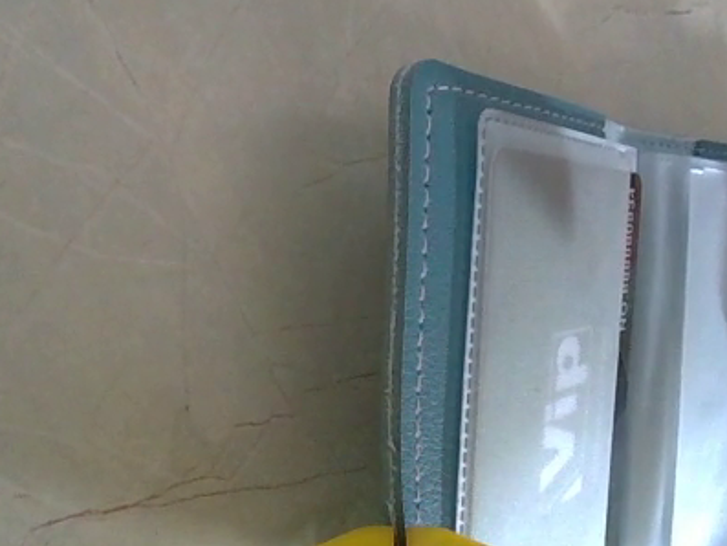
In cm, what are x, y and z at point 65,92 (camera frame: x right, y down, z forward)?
(-3.6, -2.2, 9.0)

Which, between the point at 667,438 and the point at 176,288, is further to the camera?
the point at 667,438

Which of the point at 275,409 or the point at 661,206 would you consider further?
the point at 661,206

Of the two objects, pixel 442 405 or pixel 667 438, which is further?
pixel 667 438

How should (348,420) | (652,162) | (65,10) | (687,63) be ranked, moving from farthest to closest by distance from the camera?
(687,63), (652,162), (348,420), (65,10)

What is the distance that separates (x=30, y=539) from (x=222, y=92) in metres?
0.063

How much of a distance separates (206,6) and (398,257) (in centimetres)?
4.3

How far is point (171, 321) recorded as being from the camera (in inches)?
3.86

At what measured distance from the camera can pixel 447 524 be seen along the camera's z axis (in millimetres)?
100

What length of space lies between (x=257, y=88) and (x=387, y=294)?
3.8 cm

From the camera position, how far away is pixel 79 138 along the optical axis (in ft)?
0.298

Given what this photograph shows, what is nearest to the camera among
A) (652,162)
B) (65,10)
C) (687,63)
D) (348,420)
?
(65,10)

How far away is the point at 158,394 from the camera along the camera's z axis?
0.098 m

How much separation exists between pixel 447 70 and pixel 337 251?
0.107 feet

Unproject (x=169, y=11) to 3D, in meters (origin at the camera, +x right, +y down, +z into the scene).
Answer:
(-0.025, -0.034, 0.096)

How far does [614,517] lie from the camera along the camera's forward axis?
0.133m

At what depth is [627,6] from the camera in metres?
0.148

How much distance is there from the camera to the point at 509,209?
0.104 m

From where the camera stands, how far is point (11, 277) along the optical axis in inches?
3.44

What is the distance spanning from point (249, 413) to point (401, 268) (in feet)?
0.107

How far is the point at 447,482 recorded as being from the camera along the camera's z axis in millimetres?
99

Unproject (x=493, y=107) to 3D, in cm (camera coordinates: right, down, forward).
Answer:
(1.8, -2.3, 10.0)

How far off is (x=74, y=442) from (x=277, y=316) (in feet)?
0.105
